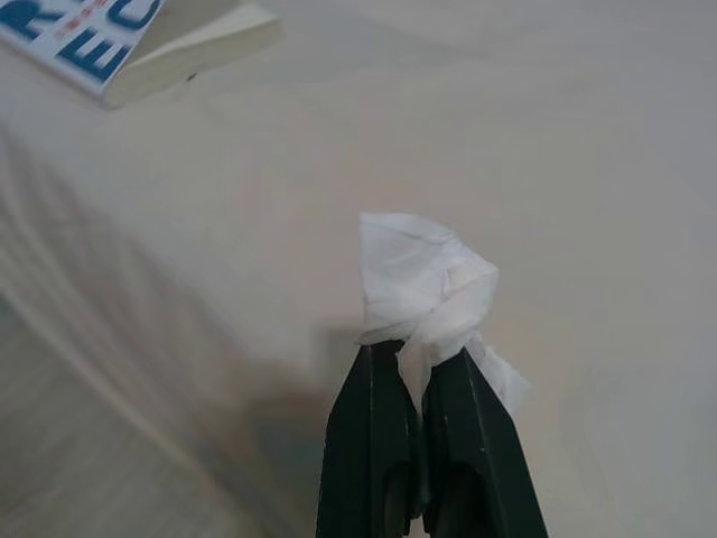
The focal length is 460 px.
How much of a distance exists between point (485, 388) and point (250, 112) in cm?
21.5

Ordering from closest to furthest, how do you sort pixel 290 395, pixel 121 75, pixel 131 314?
pixel 290 395
pixel 131 314
pixel 121 75

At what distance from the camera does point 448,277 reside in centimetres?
8.8

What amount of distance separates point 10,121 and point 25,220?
4.8cm

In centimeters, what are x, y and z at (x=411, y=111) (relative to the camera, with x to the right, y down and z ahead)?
(3.0, -9.1, 26.8)

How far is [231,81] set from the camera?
0.27 metres

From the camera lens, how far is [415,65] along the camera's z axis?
312 mm

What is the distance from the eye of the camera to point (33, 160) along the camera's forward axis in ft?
0.68

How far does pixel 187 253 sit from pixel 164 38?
138mm

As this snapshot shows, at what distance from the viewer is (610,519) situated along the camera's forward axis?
130mm

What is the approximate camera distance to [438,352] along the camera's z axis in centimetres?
7.8

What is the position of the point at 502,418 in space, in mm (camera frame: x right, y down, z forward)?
(22, 25, 71)

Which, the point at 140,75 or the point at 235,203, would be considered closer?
the point at 235,203

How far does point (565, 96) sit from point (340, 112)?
0.532 feet

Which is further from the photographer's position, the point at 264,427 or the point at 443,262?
the point at 264,427

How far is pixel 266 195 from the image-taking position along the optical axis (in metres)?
0.20

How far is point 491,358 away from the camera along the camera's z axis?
0.10 meters

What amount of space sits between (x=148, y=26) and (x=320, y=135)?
0.10 metres

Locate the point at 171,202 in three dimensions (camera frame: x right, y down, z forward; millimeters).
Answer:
(-82, -27, 194)

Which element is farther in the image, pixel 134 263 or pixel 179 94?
pixel 179 94

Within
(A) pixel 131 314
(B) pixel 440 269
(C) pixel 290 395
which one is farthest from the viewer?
(A) pixel 131 314

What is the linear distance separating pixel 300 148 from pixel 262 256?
2.95 inches

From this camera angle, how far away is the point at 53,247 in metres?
0.21
